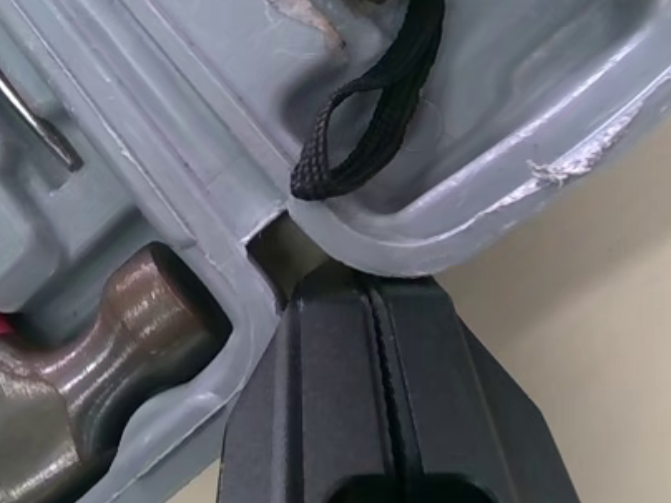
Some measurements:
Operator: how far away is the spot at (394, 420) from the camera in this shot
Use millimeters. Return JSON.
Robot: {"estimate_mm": 65}
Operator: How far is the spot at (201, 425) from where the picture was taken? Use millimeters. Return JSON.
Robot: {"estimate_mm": 92}
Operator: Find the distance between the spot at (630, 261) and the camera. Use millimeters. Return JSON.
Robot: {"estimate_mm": 103}
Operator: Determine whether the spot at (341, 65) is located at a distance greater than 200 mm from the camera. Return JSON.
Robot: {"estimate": false}
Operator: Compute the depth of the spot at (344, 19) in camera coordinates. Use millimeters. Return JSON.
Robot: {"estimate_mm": 94}
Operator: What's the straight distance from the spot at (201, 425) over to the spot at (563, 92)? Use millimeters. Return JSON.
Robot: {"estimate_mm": 67}
